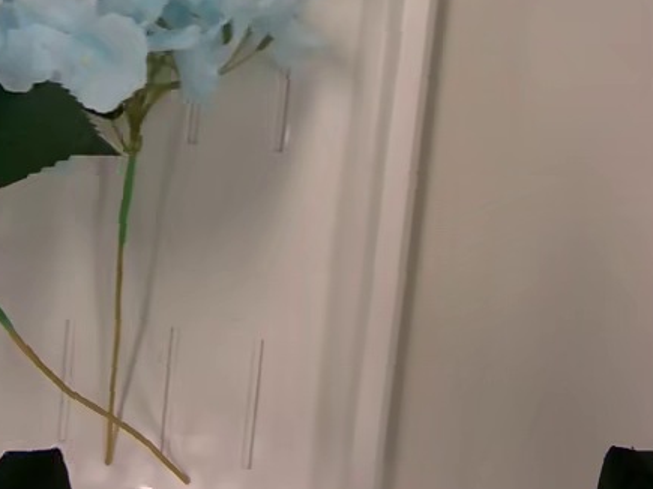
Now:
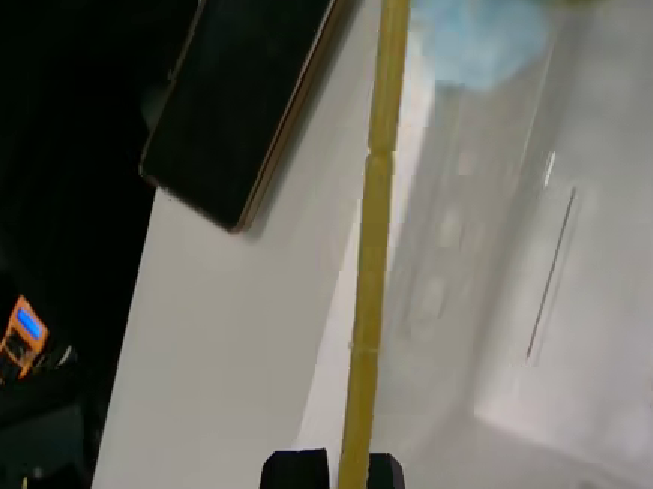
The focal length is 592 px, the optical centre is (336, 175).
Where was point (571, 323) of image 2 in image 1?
[3, 402]
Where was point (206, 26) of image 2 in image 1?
out of view
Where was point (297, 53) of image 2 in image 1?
out of view
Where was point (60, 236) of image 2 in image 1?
out of view
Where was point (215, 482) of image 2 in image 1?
out of view
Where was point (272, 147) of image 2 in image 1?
out of view
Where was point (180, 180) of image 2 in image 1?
out of view
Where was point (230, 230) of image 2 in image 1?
out of view
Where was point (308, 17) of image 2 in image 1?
out of view
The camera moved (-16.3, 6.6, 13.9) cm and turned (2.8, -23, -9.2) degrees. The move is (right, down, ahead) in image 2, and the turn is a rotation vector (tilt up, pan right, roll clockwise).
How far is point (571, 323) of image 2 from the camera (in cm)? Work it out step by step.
In image 1: (3, 402)
Lens distortion: small
Without the rotation = (3, 402) rotated by (-2.8, 23, 9.2) degrees = (237, 371)
Disparity in x = 237 - 571 = -334 px
Pixels from centre = 237 - 336 = -99 px
Depth = (focal length * move right - pixels from centre * move ahead) / disparity = (592 * (-16.3) - (-99) * 13.9) / (-334) = (-9649.6 - (-1376.1)) / (-334) = -8273.5 / (-334) = 24.8 cm
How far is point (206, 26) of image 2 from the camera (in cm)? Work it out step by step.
In image 1: out of view, so can't triangulate
Depth ~ 32.2 cm
